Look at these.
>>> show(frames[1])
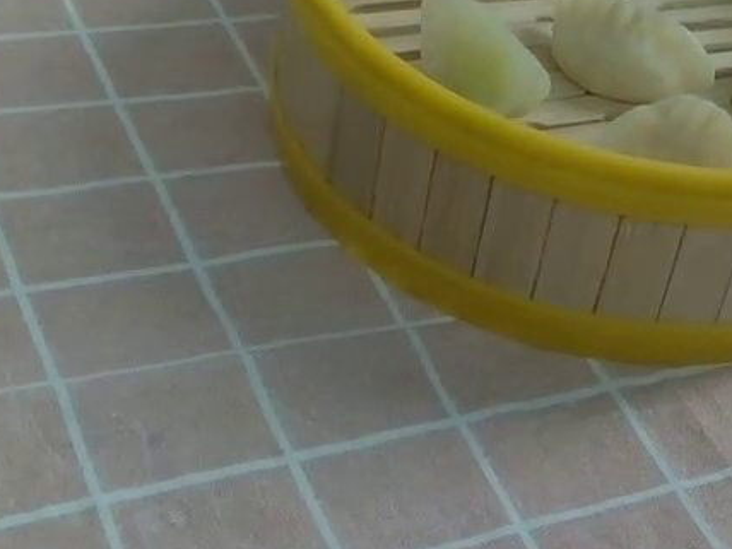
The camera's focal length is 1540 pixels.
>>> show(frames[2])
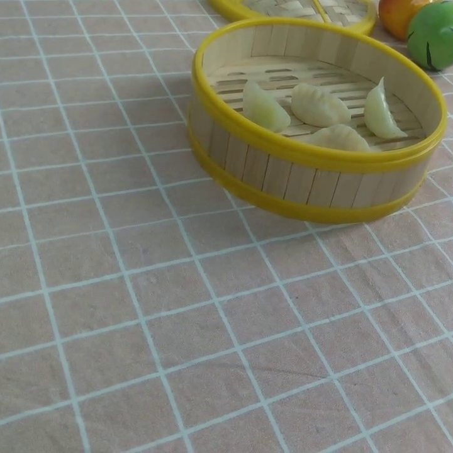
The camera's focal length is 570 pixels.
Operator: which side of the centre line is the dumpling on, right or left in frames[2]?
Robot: right
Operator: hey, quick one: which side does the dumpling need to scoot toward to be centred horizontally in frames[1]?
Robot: left
